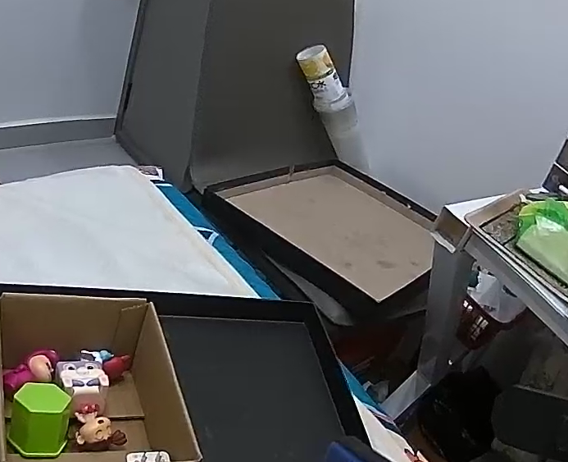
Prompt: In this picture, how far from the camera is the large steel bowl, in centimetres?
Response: I can't see the large steel bowl here.

Prompt: Where in the image do you see a shallow black tray, and how far from the camera (in centimetres)?
Response: x=253, y=407, 65.3 centimeters

Prompt: Where in the image do you see an open black box lid, and how far from the camera (in centimetres)?
Response: x=319, y=235, 105.5 centimeters

Prompt: Locate the green hexagonal block and estimate the distance from the camera (centimetres).
Response: x=40, y=419, 47.6 centimeters

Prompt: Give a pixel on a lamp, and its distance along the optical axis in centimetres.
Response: I can't tell, because I don't see any lamp.

